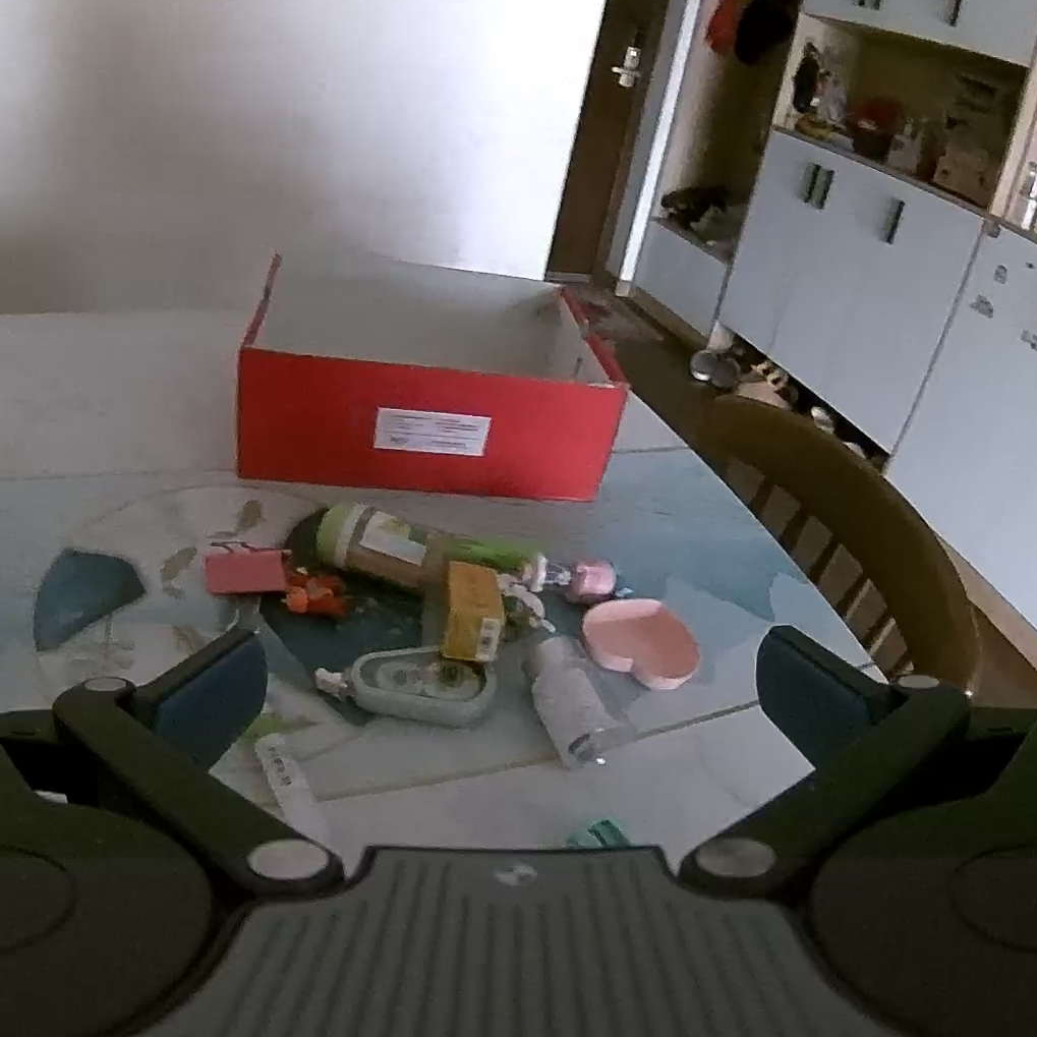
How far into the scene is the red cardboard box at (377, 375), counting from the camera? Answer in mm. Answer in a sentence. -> From where the picture was taken, the red cardboard box at (377, 375) is about 492 mm away.
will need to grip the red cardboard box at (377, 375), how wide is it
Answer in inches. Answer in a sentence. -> To fit around the red cardboard box at (377, 375), the fingers should spread 10.5 in.
